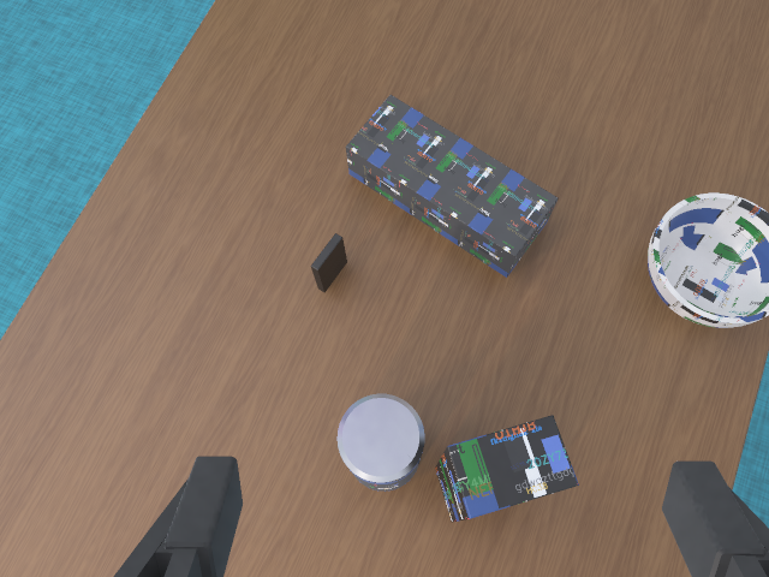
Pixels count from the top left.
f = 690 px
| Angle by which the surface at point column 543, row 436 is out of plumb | 90° |
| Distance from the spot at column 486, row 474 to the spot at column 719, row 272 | 37 cm |
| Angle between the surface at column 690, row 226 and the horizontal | 56° |
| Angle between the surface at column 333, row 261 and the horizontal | 89° |
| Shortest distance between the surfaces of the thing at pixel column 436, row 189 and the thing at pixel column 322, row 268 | 8 cm |
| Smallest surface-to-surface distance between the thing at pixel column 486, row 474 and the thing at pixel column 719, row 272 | 18 cm |
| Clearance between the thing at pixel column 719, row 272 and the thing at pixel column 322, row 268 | 28 cm |
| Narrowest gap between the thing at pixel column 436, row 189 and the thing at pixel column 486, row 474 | 16 cm |
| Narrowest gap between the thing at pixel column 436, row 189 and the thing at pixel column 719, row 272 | 9 cm |
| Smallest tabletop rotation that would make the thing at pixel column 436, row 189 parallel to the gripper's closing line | 36° |
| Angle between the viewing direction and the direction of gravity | 19° |
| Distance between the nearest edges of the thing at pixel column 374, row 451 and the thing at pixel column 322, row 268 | 13 cm |
